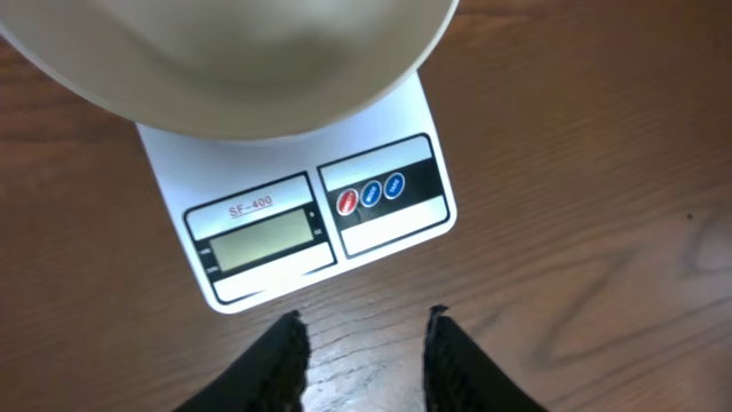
Suppose the white bowl @ column 220, row 69 gets nudged to the left in the picture; would it end up more centred? Answer: No
If x were measured leftward from the right edge, which of the white bowl @ column 220, row 69 and the image centre would have the higher x, the object or the centre? Answer: The object
